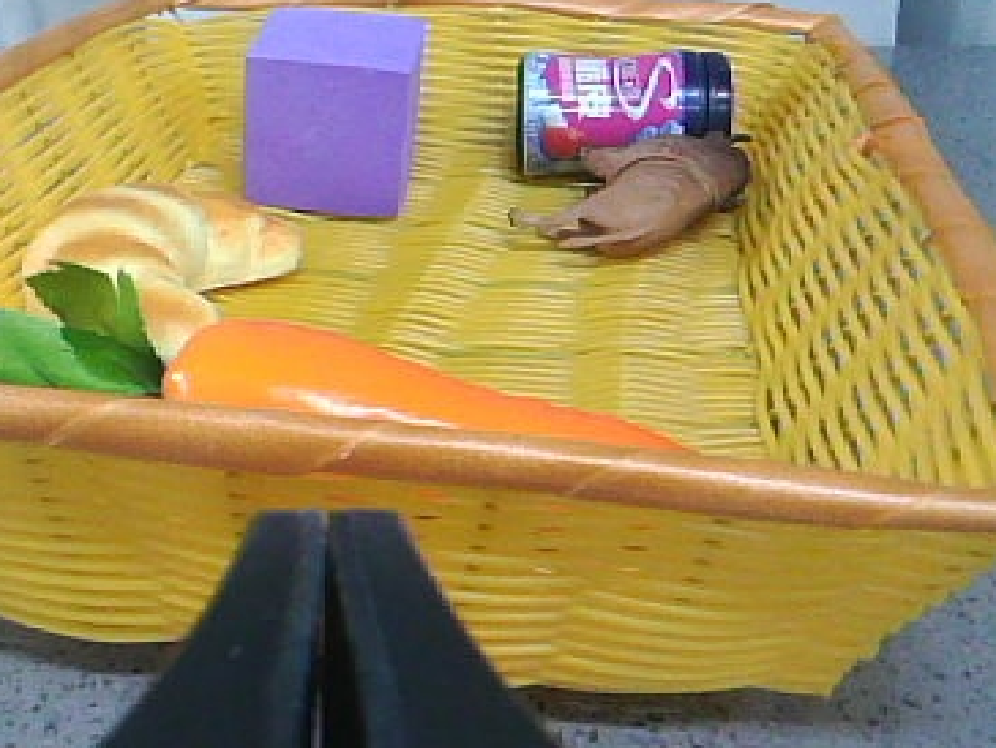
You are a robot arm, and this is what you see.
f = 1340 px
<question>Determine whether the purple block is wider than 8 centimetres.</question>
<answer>No.</answer>
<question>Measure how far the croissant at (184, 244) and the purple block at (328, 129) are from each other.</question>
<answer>9.6 centimetres.</answer>
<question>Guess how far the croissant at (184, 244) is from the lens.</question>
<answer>40.3 centimetres.</answer>
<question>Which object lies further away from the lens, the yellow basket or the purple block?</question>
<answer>The purple block.</answer>
